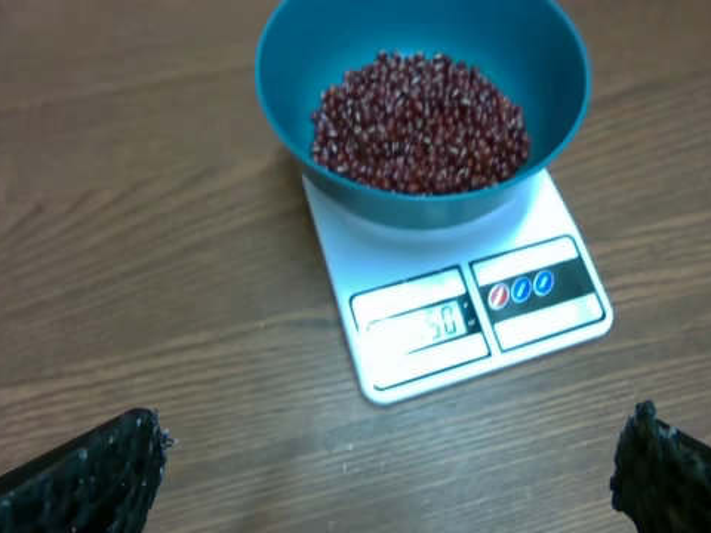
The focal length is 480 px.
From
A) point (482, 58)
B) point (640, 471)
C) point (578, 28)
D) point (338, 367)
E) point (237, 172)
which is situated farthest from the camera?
point (578, 28)

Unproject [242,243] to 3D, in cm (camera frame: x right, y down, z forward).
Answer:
(-7.2, -1.5, 31.8)

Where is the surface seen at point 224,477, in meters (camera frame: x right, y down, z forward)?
(-0.069, 0.111, 0.260)

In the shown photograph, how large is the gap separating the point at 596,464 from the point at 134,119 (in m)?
0.382

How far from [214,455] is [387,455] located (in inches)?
3.66

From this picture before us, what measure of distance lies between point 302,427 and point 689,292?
0.825 feet

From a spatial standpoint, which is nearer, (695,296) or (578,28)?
(695,296)

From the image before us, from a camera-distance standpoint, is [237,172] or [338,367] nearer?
[338,367]

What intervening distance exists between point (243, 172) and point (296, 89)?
84 millimetres

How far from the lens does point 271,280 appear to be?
0.306 m

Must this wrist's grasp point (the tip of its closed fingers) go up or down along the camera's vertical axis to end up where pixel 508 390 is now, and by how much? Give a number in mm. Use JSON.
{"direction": "down", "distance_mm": 37}

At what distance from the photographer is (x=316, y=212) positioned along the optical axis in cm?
29.9

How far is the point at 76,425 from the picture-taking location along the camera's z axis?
0.276 metres

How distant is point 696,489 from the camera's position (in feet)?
0.229

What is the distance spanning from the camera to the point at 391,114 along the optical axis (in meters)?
0.289

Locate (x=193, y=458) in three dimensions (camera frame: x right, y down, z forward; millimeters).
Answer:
(-86, 103, 265)

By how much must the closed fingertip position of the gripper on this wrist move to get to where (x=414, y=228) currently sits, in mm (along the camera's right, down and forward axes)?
(23, -54, 157)

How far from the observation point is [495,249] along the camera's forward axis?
28.2cm

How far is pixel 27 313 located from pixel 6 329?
14mm

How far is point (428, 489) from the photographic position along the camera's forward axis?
250 millimetres

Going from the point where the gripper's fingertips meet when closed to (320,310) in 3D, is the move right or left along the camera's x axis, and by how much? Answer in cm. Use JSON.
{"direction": "left", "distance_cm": 2.8}

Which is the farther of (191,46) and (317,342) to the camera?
(191,46)

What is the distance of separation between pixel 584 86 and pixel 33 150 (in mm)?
364

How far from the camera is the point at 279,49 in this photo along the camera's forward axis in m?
0.259

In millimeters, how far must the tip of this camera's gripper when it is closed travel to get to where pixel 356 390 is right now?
183

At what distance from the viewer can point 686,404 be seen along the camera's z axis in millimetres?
259

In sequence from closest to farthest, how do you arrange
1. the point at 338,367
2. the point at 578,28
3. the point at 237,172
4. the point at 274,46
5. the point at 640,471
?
the point at 640,471 < the point at 274,46 < the point at 338,367 < the point at 237,172 < the point at 578,28
